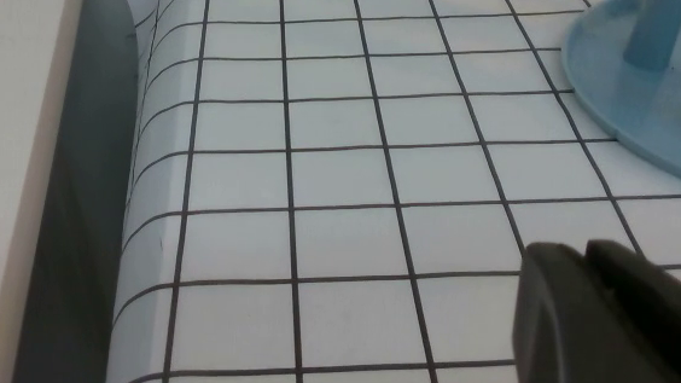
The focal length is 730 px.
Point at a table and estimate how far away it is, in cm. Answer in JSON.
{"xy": [307, 162], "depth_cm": 36.2}
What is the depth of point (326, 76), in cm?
41.7
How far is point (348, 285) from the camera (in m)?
0.304
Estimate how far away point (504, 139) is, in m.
0.373
